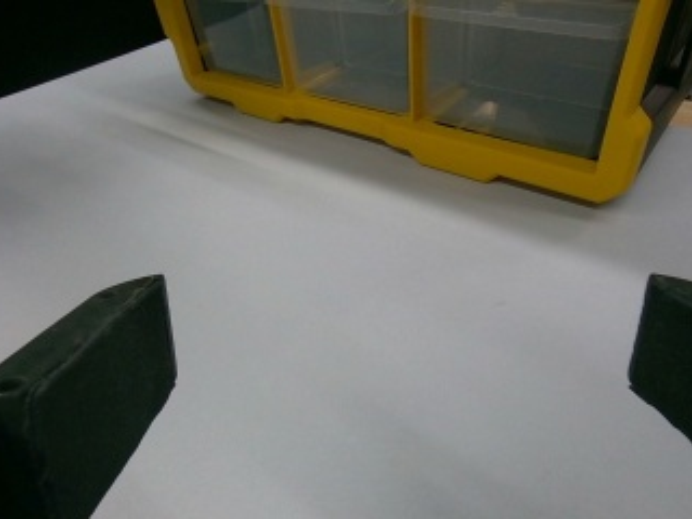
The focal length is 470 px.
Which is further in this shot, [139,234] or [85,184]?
[85,184]

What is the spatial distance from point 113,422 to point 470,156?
0.254 meters

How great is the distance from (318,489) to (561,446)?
85mm

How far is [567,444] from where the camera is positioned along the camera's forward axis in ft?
0.525

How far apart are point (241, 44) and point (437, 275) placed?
11.04 inches

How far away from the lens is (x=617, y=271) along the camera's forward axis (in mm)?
219

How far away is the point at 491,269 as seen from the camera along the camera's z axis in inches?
9.09

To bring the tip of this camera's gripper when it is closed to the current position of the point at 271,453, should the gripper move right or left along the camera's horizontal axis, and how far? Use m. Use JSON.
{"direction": "left", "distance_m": 0.039}

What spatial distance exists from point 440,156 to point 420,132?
2.0 centimetres

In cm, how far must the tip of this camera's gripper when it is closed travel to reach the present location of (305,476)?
9.0

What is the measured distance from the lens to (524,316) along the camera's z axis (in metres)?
0.205

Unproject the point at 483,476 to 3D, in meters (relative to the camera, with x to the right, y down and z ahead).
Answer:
(0.046, 0.073, 0.156)

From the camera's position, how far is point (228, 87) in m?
0.413

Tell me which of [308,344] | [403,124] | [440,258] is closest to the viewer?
[308,344]

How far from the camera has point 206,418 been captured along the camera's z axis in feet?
0.614

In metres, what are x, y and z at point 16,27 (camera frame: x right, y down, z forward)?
(-0.601, -0.425, 0.868)

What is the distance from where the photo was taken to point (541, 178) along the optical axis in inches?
10.28

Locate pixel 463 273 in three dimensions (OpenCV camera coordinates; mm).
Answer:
(59, 7, 232)

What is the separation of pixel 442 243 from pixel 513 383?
0.092m

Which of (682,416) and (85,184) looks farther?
(85,184)

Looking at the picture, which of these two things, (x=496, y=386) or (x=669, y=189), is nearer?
(x=496, y=386)

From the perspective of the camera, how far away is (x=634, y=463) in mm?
152

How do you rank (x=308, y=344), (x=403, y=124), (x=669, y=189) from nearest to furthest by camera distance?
(x=308, y=344) < (x=669, y=189) < (x=403, y=124)

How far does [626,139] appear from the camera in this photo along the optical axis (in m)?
0.223

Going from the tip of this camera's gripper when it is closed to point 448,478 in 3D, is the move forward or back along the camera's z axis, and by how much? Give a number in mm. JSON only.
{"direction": "forward", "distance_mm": 45}

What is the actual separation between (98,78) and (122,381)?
1.936 ft

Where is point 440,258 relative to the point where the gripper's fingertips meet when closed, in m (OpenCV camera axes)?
(0.037, -0.007, 0.130)
